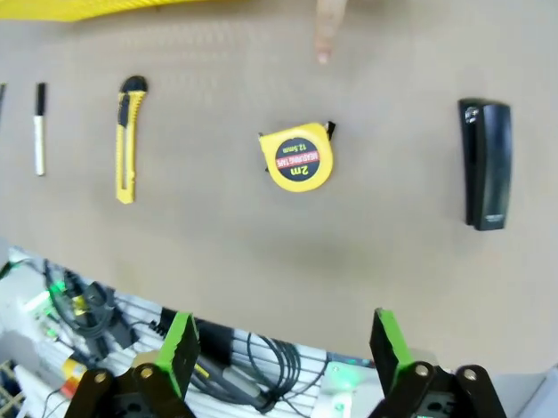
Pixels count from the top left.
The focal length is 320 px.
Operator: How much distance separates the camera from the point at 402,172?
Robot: About 9.3 in from the camera.
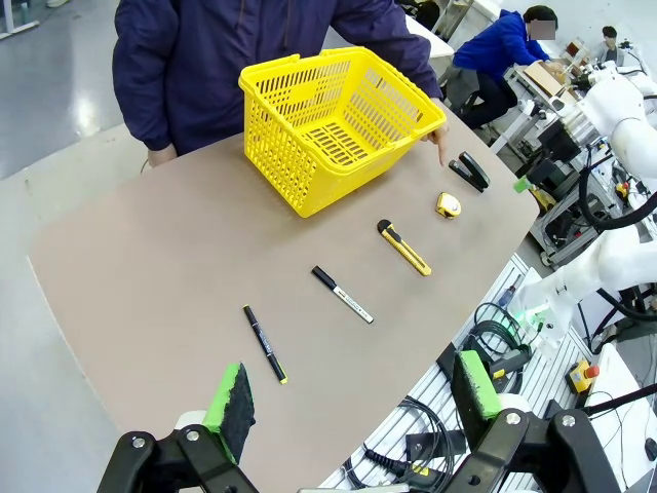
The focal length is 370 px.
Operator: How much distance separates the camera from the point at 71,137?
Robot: About 59.3 in from the camera.
